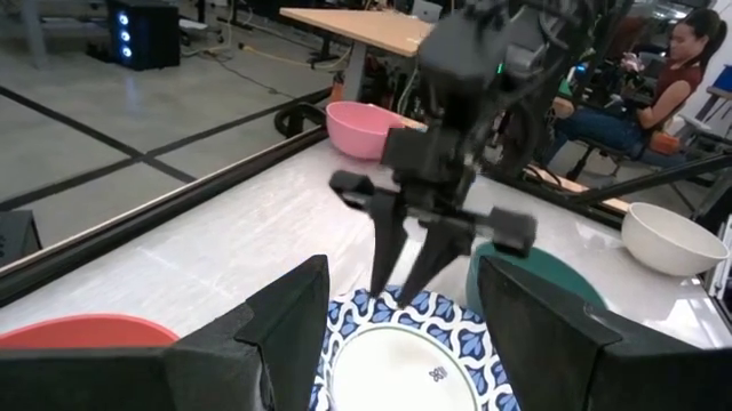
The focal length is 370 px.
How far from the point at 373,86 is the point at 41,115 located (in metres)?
2.030

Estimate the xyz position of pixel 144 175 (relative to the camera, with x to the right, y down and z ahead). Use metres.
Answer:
(-1.153, -0.177, 1.886)

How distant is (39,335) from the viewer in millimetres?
222

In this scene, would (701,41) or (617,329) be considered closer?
(617,329)

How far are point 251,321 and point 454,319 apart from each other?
347mm

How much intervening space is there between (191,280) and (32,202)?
1.678m

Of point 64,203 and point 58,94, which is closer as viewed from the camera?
point 64,203

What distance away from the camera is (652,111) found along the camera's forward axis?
191.9 cm

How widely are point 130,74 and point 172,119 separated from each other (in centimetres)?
84.7

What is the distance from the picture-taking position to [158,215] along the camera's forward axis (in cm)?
44.5

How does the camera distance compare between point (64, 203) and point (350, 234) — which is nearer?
point (350, 234)

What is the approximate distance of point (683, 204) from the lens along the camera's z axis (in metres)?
3.098

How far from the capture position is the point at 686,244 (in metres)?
0.646

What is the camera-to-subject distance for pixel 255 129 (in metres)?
2.662

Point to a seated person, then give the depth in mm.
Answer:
[663, 85], 1907 mm

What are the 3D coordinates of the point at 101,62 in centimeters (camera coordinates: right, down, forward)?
(-216.1, -118.9, 294.8)

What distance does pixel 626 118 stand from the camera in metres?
1.980

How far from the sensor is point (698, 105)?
3.070 meters
